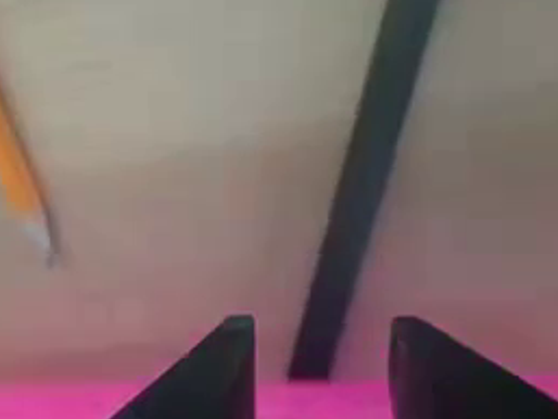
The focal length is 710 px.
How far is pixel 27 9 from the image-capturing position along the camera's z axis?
161mm

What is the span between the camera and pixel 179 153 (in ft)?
0.541

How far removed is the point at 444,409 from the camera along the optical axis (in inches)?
3.04

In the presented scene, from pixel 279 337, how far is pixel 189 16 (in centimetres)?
7.9

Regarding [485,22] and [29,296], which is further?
[29,296]

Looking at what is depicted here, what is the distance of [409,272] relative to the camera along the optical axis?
16.4 cm

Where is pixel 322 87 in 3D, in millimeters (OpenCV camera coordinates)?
(9, -26, 154)

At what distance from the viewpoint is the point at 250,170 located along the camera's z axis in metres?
0.163

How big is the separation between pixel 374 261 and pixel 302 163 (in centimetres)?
2.8

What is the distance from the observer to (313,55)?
0.152 m

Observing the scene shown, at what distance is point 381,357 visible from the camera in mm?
170

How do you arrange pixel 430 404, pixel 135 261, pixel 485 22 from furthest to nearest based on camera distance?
pixel 135 261, pixel 485 22, pixel 430 404

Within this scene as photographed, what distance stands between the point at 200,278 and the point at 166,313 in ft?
0.046

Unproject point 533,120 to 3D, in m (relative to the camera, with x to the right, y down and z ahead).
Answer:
(0.053, -0.019, 0.149)

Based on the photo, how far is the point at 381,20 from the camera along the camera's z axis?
146 mm

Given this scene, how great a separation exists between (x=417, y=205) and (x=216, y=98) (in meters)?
0.051

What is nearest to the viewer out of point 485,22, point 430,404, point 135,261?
point 430,404

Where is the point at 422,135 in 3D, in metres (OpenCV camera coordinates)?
(0.031, -0.016, 0.153)

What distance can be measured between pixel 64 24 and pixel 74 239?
0.053m

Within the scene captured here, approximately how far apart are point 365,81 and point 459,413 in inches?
3.64

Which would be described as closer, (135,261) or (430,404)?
(430,404)

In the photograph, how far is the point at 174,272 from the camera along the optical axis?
0.573ft

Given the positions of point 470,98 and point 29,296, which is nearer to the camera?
point 470,98
